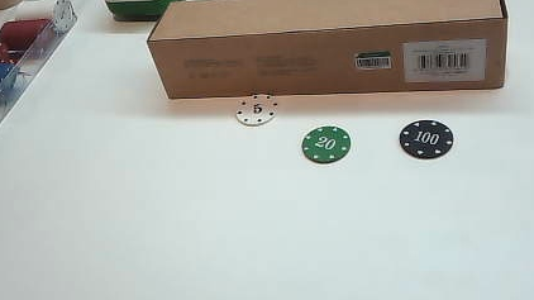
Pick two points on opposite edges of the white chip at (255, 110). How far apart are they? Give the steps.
Physical size ≈ 3.6 cm
Edges: (237, 110), (276, 110)
Size in pixels = 276 - 237 = 39 px
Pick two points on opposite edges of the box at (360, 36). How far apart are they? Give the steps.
Physical size ≈ 29.0 cm
Edges: (148, 44), (506, 31)
Size in pixels = √((506 - 148)² + (44 - 31)²) = 358 px
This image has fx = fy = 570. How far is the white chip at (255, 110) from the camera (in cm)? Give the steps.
Distance from the camera = focal length · physical size / size in pixels = 570 · 3.6 / 39 = 52.6 cm
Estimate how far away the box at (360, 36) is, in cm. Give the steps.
Distance from the camera = focal length · physical size / size in pixels = 570 · 29.0 / 358 = 46.2 cm
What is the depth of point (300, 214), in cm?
41.2
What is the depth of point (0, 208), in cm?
48.8
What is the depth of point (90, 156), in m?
0.512
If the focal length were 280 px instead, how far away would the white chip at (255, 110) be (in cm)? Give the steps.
Distance from the camera = focal length · physical size / size in pixels = 280 · 3.6 / 39 = 25.8 cm
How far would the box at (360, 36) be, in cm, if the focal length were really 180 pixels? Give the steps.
Distance from the camera = focal length · physical size / size in pixels = 180 · 29.0 / 358 = 14.6 cm
